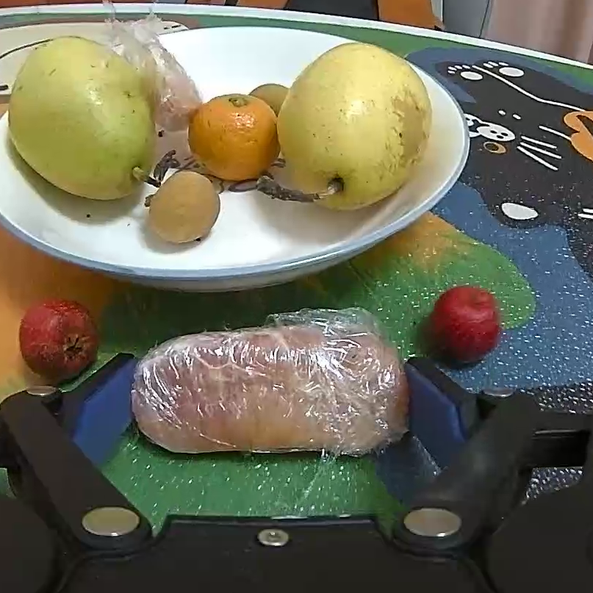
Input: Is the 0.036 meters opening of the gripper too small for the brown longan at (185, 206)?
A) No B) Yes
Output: A)
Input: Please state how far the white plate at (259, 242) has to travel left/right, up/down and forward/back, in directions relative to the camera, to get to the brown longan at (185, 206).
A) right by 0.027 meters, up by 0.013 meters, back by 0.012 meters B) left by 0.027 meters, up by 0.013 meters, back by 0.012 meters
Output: B)
